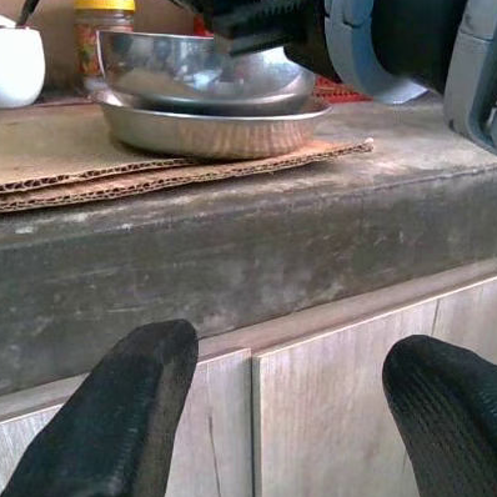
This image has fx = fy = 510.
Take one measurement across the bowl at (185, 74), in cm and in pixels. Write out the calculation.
Actual size: about 13.2 cm
Edge pixels: (104, 70), (314, 82)
Size in the image = sqrt((314 - 104)^2 + (82 - 70)^2) = 210 px
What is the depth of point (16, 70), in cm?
56.6
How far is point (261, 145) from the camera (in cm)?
31.1
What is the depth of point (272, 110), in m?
0.314
